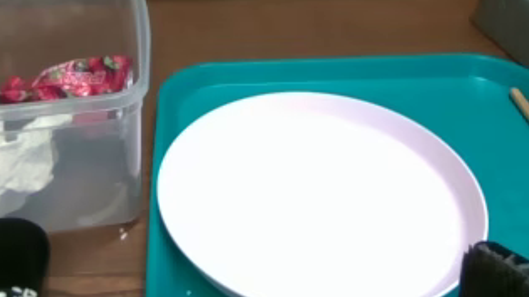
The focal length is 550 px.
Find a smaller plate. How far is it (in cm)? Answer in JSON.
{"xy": [324, 210], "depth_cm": 32.5}
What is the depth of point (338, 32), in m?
0.541
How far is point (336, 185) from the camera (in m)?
0.343
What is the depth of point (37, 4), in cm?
41.6
